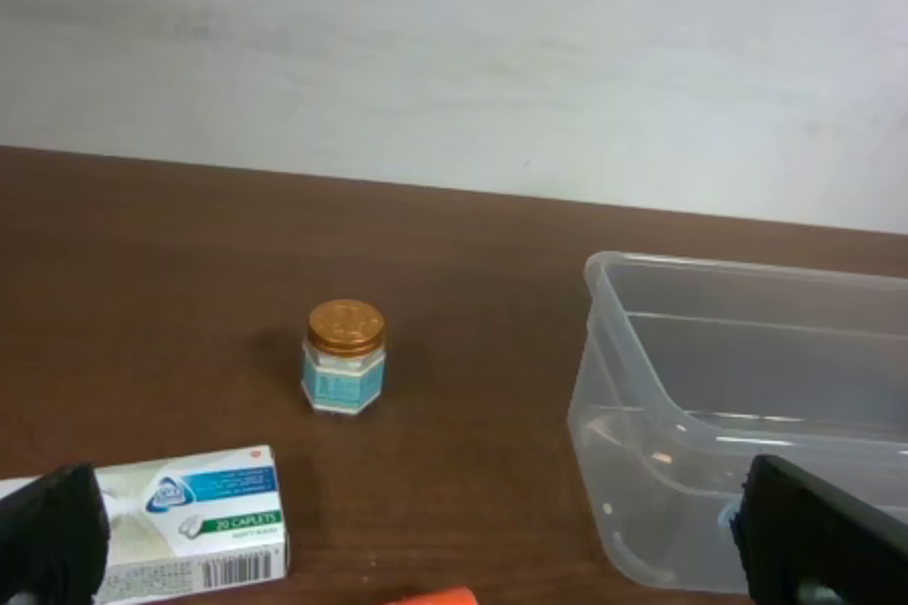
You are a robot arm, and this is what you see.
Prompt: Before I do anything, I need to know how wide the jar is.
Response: about 4.0 cm

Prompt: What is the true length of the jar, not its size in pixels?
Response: about 5.9 cm

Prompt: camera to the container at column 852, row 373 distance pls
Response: about 36.9 cm

